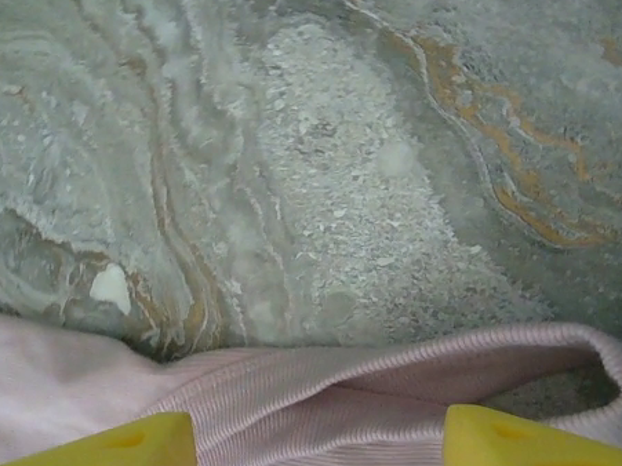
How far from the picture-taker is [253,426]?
7.12 inches

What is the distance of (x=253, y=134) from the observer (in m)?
0.199

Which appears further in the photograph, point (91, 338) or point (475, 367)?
point (91, 338)

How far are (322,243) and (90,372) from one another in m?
0.116

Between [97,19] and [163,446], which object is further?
[97,19]

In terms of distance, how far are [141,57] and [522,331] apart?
0.571 ft

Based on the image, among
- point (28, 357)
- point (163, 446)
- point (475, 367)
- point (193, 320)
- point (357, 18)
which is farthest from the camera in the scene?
point (28, 357)

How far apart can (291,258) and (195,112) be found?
0.069 metres

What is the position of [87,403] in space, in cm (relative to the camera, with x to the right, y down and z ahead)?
(-9.3, 7.1, 22.4)

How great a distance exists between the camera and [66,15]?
230mm

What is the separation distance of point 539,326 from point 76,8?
21.8 centimetres

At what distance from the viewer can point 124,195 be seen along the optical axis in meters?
0.219

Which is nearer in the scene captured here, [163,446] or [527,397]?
[163,446]

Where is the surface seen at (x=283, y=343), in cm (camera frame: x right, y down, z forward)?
(-1.0, 4.0, 19.5)

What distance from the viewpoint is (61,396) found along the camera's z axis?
0.754ft

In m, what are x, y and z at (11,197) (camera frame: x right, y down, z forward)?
(-0.134, -0.016, 0.241)

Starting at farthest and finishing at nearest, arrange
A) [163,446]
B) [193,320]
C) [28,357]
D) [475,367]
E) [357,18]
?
[28,357], [193,320], [357,18], [475,367], [163,446]

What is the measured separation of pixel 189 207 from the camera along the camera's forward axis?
0.683 ft

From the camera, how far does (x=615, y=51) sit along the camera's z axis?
0.157 metres

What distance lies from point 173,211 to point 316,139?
0.211 feet

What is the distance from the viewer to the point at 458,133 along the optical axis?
0.568 ft

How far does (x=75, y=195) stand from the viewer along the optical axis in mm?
228

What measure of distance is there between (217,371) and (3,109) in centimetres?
15.8
